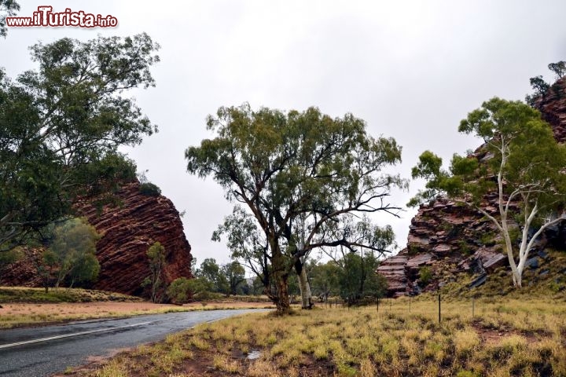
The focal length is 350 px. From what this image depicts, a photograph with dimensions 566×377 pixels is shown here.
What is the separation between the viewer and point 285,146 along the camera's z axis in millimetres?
25984

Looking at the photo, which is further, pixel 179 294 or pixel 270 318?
pixel 179 294

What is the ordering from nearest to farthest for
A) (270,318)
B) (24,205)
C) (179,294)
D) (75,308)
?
1. (24,205)
2. (270,318)
3. (75,308)
4. (179,294)

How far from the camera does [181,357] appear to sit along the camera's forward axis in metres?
10.7

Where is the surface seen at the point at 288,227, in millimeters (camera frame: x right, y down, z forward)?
(455, 3001, 27000)

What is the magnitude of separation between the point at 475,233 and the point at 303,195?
118 feet

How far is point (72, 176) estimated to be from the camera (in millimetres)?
20828

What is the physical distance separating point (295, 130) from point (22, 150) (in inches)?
650

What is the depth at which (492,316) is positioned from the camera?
55.5 feet

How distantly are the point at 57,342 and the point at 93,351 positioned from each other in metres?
2.59

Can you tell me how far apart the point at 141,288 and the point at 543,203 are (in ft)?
226

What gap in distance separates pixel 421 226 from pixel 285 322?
4951 centimetres

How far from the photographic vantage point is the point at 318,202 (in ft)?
80.9

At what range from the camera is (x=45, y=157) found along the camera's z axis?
62.7 ft

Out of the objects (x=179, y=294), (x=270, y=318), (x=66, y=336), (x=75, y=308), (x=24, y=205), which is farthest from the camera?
(x=179, y=294)

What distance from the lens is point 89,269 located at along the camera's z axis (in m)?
60.1

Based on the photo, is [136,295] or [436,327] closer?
[436,327]

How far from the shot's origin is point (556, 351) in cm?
920

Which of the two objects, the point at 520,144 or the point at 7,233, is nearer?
the point at 7,233

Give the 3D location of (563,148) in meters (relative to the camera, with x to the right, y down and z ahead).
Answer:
(23.30, -3.30, 29.11)

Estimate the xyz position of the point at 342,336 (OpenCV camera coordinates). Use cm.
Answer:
(245, 612, 1447)

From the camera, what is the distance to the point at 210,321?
79.1 ft

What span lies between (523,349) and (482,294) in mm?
23791
